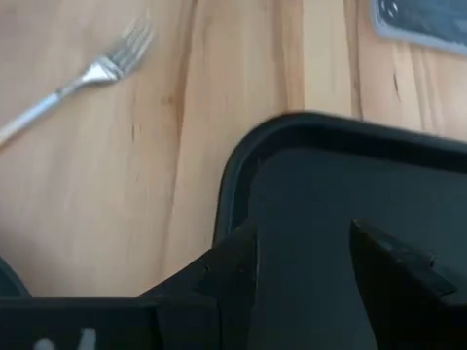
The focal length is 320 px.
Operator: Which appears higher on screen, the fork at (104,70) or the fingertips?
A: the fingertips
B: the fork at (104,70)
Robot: B: the fork at (104,70)
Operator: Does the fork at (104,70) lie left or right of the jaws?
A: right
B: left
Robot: B: left
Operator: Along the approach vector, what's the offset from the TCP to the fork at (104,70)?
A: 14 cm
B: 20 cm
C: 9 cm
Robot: A: 14 cm
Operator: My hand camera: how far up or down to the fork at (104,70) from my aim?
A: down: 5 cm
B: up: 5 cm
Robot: B: up: 5 cm
